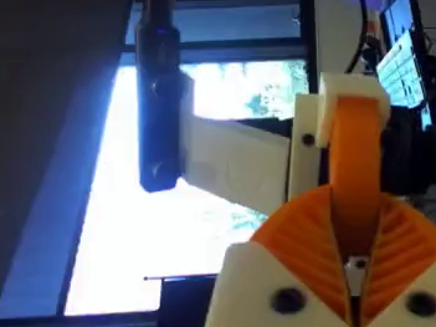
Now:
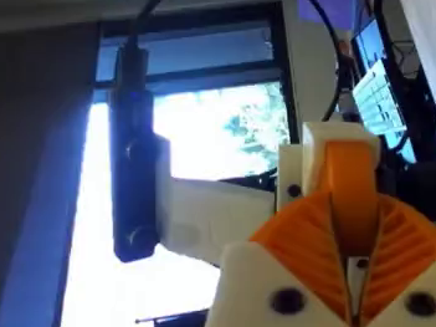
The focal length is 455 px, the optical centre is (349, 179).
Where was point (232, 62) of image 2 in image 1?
[259, 36]
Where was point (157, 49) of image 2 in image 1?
[185, 17]
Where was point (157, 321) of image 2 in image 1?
[164, 280]
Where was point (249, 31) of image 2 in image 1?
[278, 7]
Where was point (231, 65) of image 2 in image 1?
[258, 38]
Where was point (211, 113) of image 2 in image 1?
[234, 87]
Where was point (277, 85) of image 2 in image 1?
[302, 64]
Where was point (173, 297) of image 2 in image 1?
[181, 261]
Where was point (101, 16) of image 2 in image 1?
out of view
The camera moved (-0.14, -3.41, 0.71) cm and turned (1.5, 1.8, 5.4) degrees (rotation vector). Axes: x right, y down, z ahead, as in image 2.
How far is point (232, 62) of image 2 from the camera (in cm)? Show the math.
In image 1: (259, 36)
Lens distortion: small
With the camera's turn undone = (259, 36) rotated by (-1.5, -1.8, -5.4) degrees = (232, 58)
Shift in y = 58 − 62 = -4 px, too small to triangulate
Estimated depth ≈ 319.3 cm
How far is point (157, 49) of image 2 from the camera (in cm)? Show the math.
In image 1: (185, 17)
Lens distortion: small
With the camera's turn undone = (185, 17) rotated by (-1.5, -1.8, -5.4) degrees = (156, 45)
Shift in y = 45 − 49 = -4 px, too small to triangulate
Estimated depth ≈ 324.9 cm
